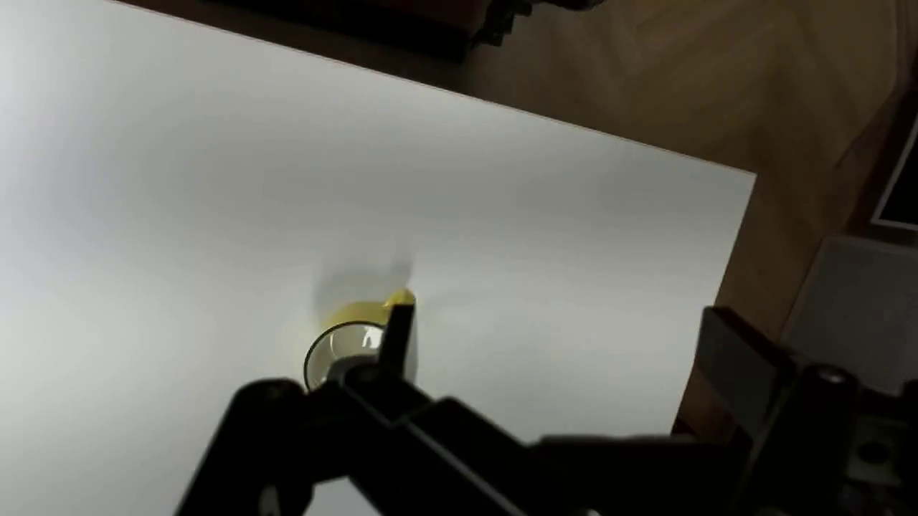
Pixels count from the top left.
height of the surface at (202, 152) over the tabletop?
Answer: approximately 0 millimeters
